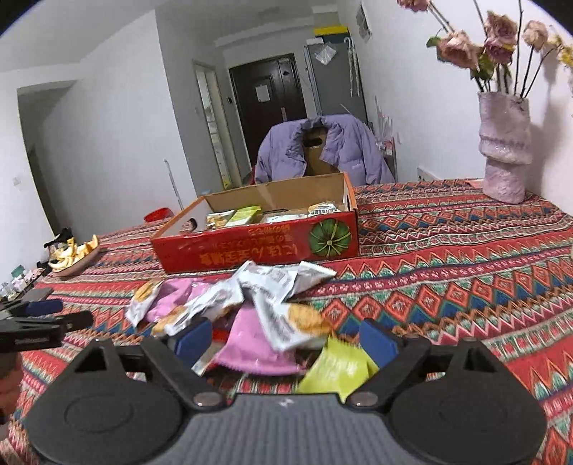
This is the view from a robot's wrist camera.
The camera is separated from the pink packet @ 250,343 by 21.6 centimeters.
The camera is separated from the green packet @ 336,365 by 19.6 centimeters.
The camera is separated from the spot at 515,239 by 30.5 centimeters.
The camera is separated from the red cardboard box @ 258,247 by 37.1 centimeters.
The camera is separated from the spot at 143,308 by 31.6 centimeters.
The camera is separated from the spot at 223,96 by 368.9 centimeters.
